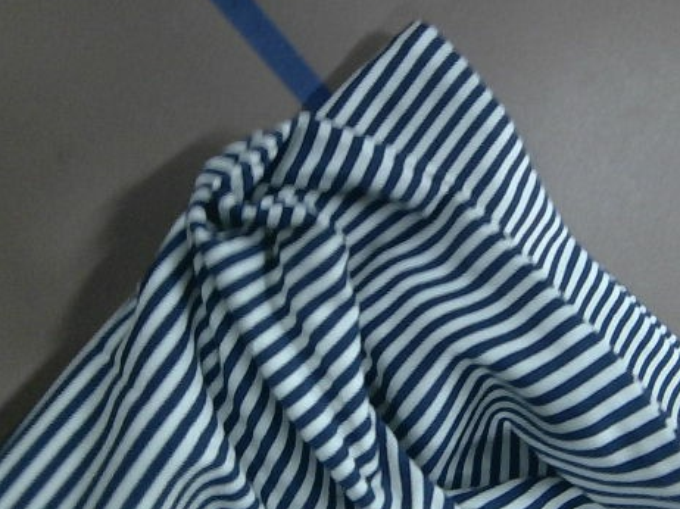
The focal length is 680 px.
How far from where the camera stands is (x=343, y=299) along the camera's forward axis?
7.31 inches

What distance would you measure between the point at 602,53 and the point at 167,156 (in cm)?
15.3

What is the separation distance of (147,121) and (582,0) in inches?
5.99

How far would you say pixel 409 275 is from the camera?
0.208 meters

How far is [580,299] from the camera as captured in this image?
0.232m

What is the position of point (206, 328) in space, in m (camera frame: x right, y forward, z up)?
(-0.036, 0.186, -0.020)

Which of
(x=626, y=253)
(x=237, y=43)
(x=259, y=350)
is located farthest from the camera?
(x=626, y=253)

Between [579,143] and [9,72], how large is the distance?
0.178 meters

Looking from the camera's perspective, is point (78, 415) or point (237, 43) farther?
point (237, 43)

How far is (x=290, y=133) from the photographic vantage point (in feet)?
0.645

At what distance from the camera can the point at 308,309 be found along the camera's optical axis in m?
0.183

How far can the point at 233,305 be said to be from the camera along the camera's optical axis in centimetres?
18.1

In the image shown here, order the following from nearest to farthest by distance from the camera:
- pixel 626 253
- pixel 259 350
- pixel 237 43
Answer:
pixel 259 350 < pixel 237 43 < pixel 626 253

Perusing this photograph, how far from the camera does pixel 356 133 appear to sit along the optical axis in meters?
0.199

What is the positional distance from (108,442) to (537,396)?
121 millimetres

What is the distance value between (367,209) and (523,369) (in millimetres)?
67

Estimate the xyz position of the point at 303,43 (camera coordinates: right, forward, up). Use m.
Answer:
(-0.011, 0.208, 0.063)

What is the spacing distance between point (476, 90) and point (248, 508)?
0.142m

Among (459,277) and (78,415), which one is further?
(459,277)

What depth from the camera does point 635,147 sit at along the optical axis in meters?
0.243

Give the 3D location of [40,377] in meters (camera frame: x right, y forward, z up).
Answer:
(-0.081, 0.189, -0.033)

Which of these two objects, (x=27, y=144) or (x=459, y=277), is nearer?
(x=27, y=144)

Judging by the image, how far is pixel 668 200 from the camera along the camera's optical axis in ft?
0.813
